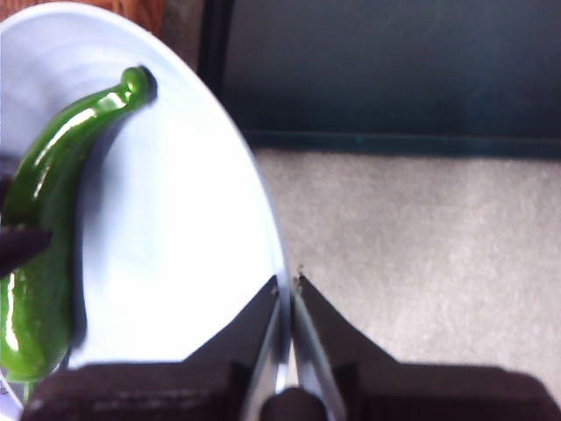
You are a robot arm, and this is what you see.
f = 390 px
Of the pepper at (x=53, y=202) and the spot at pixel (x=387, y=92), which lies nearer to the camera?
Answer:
pepper at (x=53, y=202)
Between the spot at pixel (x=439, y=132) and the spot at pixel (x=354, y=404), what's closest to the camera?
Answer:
spot at pixel (x=354, y=404)
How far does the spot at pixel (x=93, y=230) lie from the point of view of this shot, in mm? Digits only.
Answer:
188
